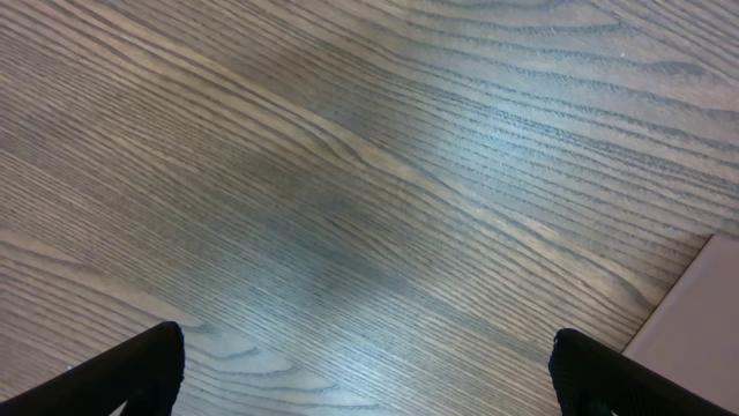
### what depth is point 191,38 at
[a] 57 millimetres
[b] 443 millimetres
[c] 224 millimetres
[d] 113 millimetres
c

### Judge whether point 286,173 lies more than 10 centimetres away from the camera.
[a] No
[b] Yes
b

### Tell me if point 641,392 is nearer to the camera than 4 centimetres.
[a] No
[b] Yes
a

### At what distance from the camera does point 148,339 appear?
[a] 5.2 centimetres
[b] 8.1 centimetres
b

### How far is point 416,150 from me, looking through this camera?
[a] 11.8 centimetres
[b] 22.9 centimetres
b

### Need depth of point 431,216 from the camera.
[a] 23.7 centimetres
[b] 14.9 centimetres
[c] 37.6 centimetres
a

